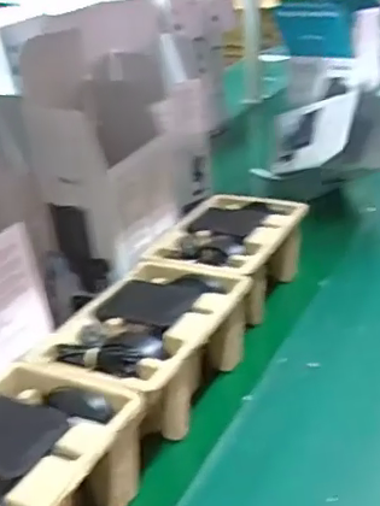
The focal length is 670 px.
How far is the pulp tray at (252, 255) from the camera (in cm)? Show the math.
Edge pixels: (187, 213), (293, 280)
Real span ≈ 17.1 cm
Span in the image = √((293 − 187)² + (280 − 213)²) = 125 px
Distance from the camera = focal length × real span ÷ span in the image = 670 × 17.1 ÷ 125 = 91.7 cm
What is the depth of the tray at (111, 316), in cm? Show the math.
Edge pixels: (239, 275), (144, 433)
Real span ≈ 20.1 cm
Span in the image = √((239 − 144)² + (433 − 275)²) = 184 px
Distance from the camera = focal length × real span ÷ span in the image = 670 × 20.1 ÷ 184 = 73.2 cm
